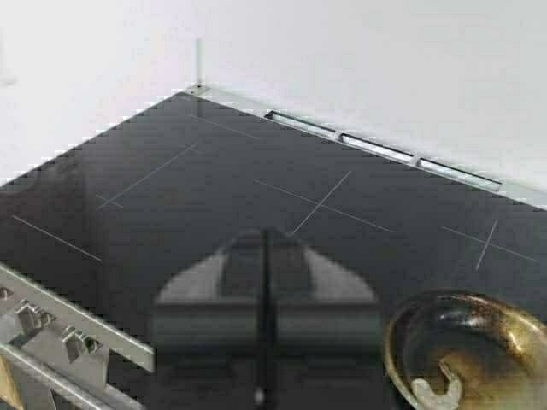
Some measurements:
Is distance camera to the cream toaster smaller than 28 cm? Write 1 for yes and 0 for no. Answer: I can't spot any cream toaster.
Locate the shrimp with one point. Answer: <450, 395>
Depth reading at the pan? Answer: Around 56.6 cm.
